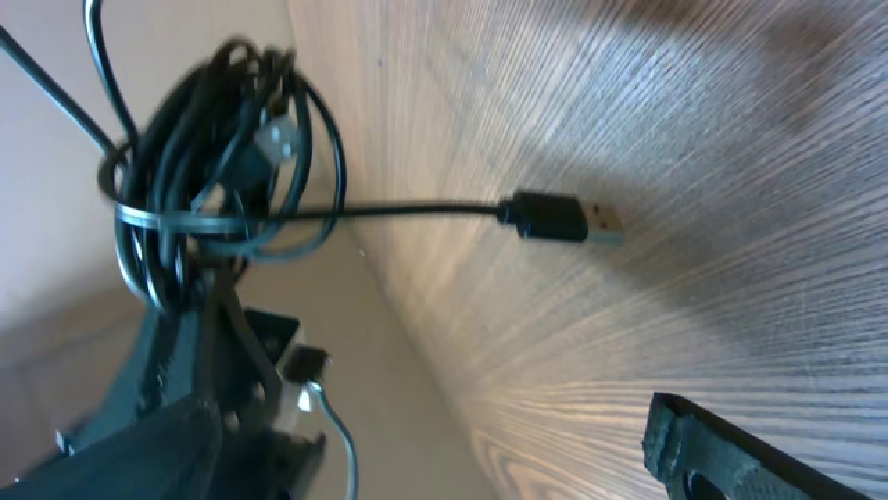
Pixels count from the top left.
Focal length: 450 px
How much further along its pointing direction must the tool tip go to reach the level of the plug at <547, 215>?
About 9.6 cm.

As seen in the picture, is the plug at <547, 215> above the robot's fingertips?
Yes.

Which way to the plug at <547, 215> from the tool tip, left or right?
It's right for the plug at <547, 215>.

